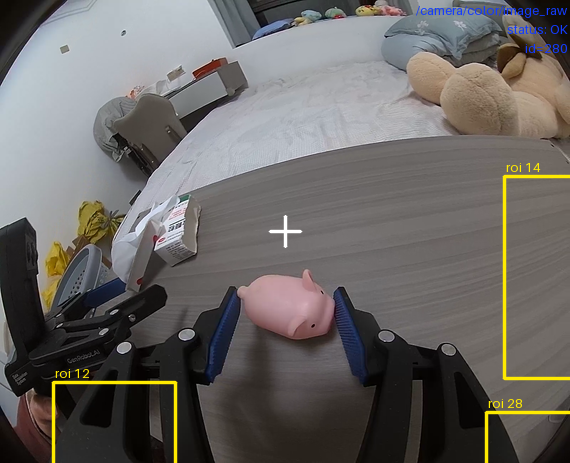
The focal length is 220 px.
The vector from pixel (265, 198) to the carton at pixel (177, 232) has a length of 4 inches.
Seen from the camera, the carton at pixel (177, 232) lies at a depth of 8 inches.
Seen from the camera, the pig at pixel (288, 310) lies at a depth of 4 inches.
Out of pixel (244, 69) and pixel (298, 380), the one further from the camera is pixel (244, 69).
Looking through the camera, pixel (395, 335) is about 3 inches away.
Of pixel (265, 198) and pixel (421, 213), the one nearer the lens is pixel (421, 213).
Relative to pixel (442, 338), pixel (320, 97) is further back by 24 inches.
